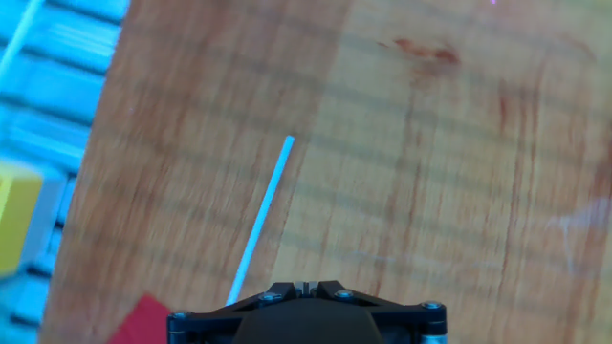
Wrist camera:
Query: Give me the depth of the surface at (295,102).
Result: 33.5 centimeters
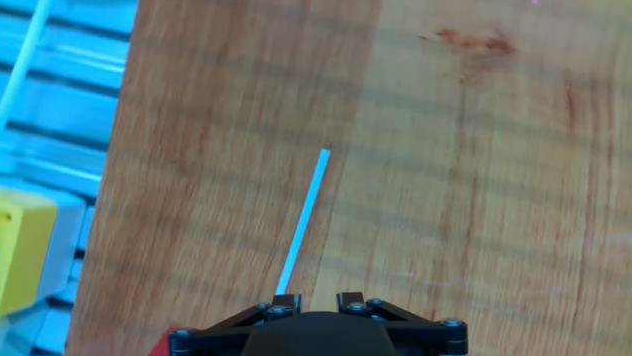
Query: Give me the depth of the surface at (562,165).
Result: 30.0 centimeters
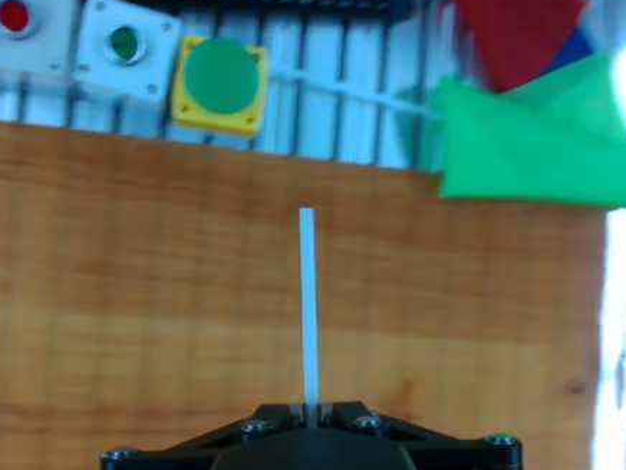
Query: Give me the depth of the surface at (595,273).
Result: 66.4 centimeters
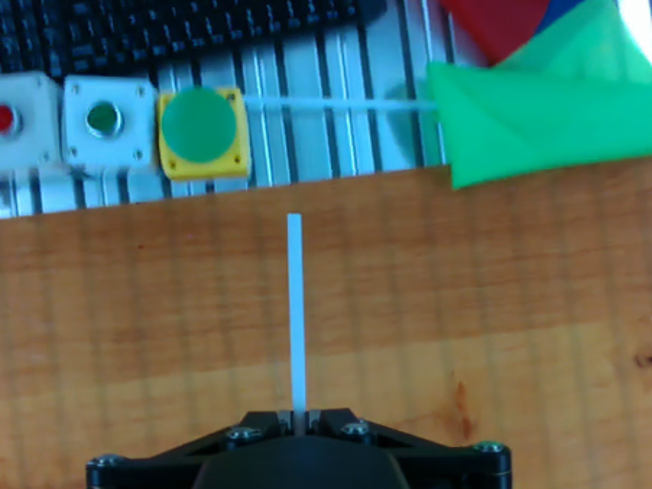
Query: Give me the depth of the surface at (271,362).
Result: 50.6 centimeters
